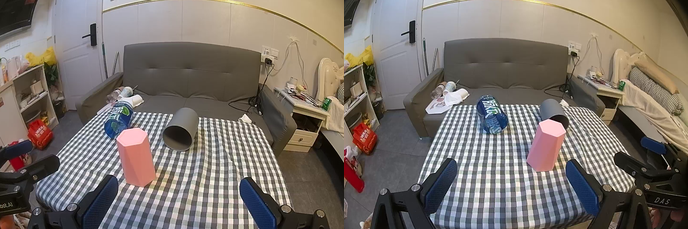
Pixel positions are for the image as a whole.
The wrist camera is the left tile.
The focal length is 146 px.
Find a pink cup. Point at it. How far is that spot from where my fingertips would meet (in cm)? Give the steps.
Where the fingertips would meet: pixel (181, 175), depth ~ 12.9 cm
Pink cup: pixel (136, 157), depth ~ 22.4 cm
Ahead = object depth - fingertip depth = 22.4 - 12.9 = 9.5 cm
Right of the fingertips ~ -7.0 cm
Down from the fingertips ~ -0.1 cm
Total distance = sqrt(ahead**2 + right**2 + down**2) = sqrt(9.5**2 + (-7.0)**2 + (-0.1)**2) = 11.8 cm
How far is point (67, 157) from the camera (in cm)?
30.2
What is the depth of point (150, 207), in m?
0.223
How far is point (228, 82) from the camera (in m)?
1.054
